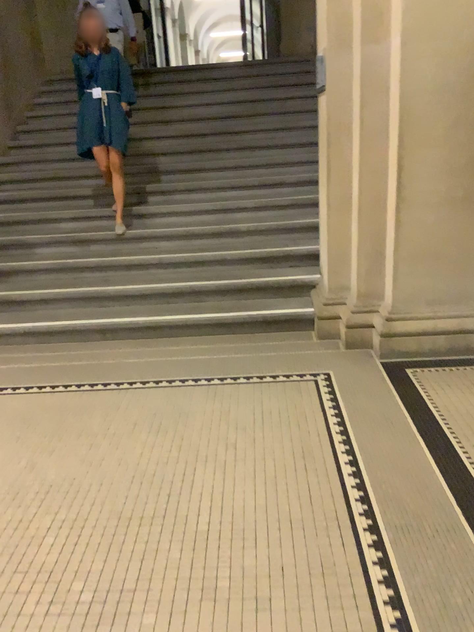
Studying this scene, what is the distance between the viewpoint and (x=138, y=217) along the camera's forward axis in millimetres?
4824

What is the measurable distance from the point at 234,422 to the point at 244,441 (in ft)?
0.62

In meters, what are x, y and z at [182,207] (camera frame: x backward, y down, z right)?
(-4.93, -0.95, -0.50)

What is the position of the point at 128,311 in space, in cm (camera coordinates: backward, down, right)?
(-401, 2, -82)

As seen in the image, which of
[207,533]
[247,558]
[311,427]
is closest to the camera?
[247,558]

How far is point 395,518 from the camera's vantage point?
1968mm

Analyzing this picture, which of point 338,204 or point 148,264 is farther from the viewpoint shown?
point 148,264

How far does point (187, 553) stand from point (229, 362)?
159cm

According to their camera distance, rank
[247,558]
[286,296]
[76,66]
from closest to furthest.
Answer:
[247,558], [286,296], [76,66]

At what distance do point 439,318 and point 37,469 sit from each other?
2.38 meters

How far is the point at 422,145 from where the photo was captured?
294 centimetres

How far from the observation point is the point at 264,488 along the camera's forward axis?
2184mm

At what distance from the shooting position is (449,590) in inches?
65.2

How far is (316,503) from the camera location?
2.07m

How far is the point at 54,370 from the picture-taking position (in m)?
3.43

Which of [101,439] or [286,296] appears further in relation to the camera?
[286,296]

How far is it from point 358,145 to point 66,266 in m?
2.50

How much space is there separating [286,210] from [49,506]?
332 centimetres

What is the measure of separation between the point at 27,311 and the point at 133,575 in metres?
2.78

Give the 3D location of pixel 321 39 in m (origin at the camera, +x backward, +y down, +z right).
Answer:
(-3.20, -1.63, 0.51)

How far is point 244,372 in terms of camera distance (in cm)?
322

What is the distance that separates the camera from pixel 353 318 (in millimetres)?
3424

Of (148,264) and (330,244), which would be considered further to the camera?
(148,264)
